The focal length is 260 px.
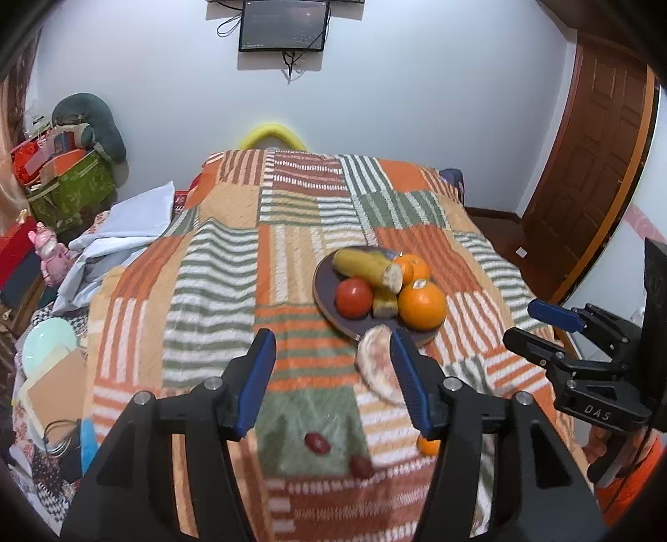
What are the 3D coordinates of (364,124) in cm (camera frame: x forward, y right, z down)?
(124.0, 16.1, -79.4)

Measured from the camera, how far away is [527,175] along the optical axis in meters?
1.64

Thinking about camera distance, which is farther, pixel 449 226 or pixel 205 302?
pixel 449 226

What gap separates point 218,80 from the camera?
906 millimetres

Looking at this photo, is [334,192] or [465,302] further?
[334,192]

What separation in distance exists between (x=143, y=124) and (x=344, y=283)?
4.714 ft

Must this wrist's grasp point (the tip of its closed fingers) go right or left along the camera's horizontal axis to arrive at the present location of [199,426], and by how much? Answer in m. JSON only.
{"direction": "left", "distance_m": 0.039}

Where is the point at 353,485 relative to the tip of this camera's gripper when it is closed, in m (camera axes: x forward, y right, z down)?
(0.045, 0.018, 0.167)

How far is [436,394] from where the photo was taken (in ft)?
0.25

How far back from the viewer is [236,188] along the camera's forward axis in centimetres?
48.3

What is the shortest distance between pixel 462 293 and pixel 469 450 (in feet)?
1.25

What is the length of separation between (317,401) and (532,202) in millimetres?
2363

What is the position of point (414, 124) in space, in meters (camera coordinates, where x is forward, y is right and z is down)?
(1.272, 0.465, -0.844)

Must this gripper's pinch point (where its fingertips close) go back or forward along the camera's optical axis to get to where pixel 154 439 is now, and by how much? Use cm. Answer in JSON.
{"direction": "back", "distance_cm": 8.1}

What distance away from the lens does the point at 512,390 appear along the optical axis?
0.26 m

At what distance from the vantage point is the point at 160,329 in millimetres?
254

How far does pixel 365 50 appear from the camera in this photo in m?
0.93

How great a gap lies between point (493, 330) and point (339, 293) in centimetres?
25.3

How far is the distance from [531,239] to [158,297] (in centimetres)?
246.1

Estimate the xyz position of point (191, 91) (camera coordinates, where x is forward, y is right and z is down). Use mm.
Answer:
(902, -714, -883)

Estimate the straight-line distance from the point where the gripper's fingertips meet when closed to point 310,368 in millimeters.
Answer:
162

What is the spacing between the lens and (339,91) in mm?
1087

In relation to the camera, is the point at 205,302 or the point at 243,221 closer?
the point at 205,302

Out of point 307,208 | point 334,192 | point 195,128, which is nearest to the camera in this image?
point 307,208

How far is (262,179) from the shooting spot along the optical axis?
0.52 m

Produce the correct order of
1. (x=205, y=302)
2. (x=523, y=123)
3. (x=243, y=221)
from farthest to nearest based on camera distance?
(x=523, y=123) > (x=243, y=221) > (x=205, y=302)

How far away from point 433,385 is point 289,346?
0.23 m
